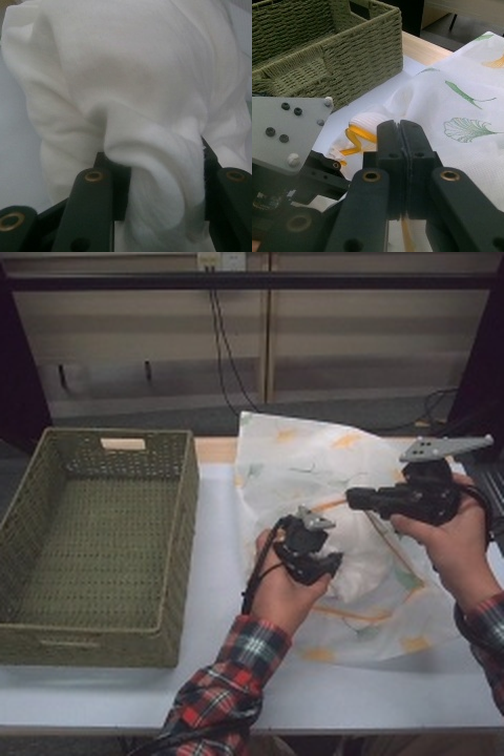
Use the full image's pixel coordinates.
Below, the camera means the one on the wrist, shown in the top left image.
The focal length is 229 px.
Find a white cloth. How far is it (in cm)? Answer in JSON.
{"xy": [128, 95], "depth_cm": 8.5}
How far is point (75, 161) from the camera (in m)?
0.106
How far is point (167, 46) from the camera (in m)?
0.084
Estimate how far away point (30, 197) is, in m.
0.144
